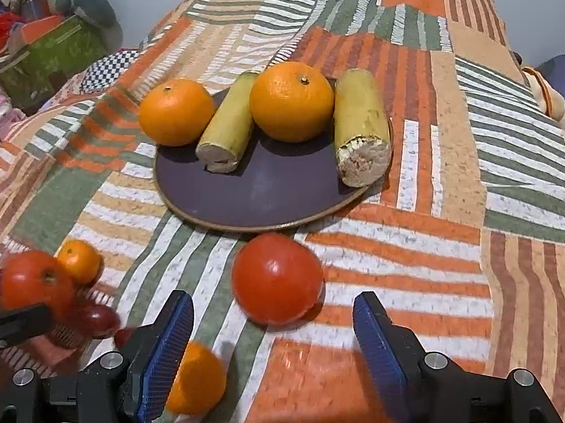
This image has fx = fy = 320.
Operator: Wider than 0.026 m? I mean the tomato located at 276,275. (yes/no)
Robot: Yes.
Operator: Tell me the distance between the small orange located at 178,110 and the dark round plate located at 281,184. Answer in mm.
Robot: 99 mm.
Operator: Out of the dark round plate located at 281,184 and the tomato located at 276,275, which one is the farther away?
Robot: The dark round plate.
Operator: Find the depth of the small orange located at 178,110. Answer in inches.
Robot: 9.0 in.
